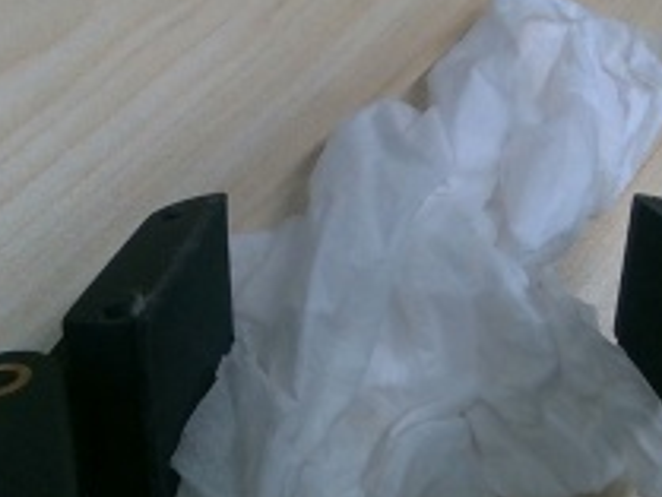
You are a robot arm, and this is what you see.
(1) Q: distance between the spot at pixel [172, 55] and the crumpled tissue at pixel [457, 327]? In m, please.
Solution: 0.073
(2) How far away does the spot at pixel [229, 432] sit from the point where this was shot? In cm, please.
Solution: 8.7
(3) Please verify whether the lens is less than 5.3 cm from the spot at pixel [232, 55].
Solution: No.
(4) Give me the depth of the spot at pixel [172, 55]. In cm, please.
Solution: 12.8
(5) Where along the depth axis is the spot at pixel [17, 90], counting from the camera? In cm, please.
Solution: 12.3
